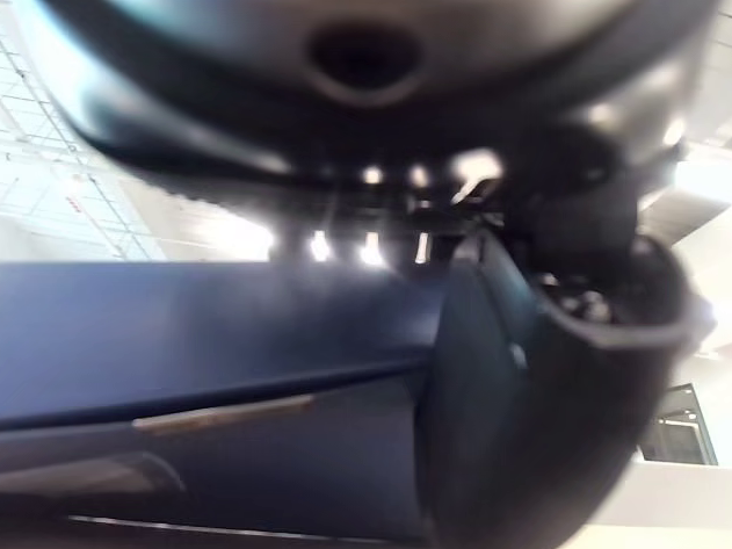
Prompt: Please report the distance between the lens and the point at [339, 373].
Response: ~0.056 meters

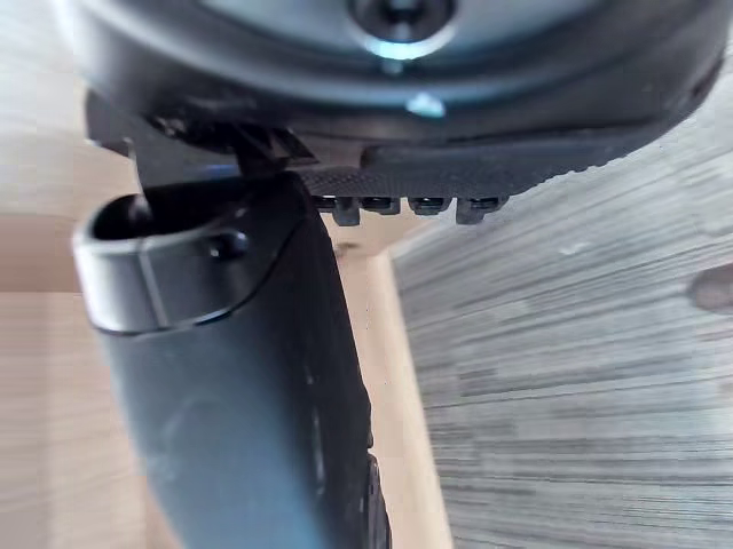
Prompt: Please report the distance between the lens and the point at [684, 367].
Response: ~0.500 meters

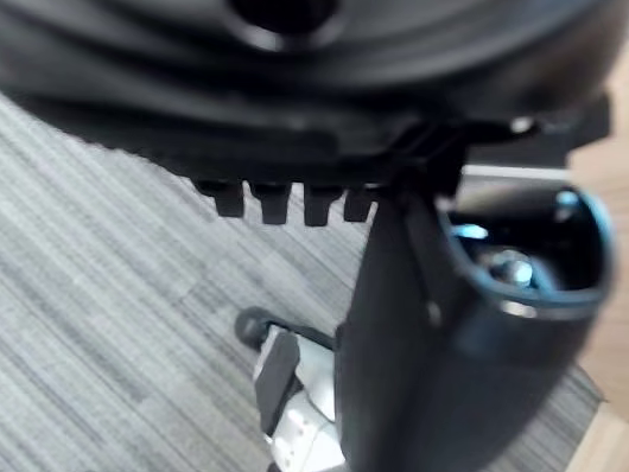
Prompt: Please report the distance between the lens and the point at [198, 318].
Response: ~0.516 meters

